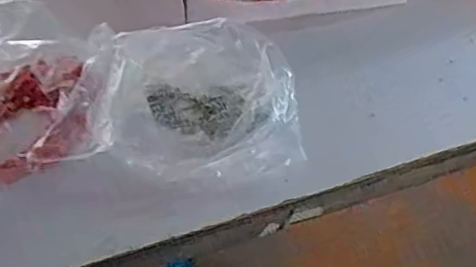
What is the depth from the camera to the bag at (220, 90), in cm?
73.3
